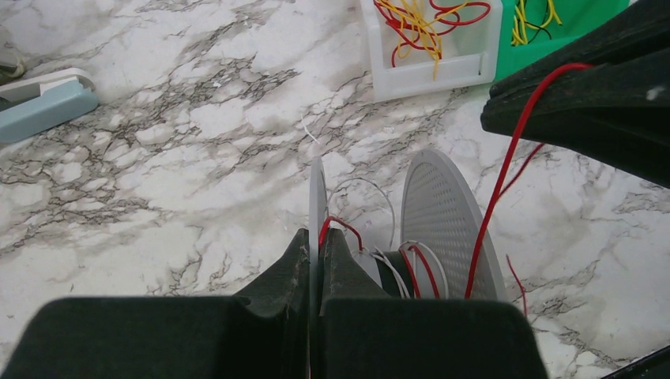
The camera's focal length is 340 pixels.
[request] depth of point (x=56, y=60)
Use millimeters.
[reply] 387 mm
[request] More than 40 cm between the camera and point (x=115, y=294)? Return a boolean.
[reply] false
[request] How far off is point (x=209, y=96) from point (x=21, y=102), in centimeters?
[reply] 18.6 cm
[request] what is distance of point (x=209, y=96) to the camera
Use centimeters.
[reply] 36.7 cm
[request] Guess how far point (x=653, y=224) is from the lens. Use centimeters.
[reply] 31.6 cm
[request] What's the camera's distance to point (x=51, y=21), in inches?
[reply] 15.9 in
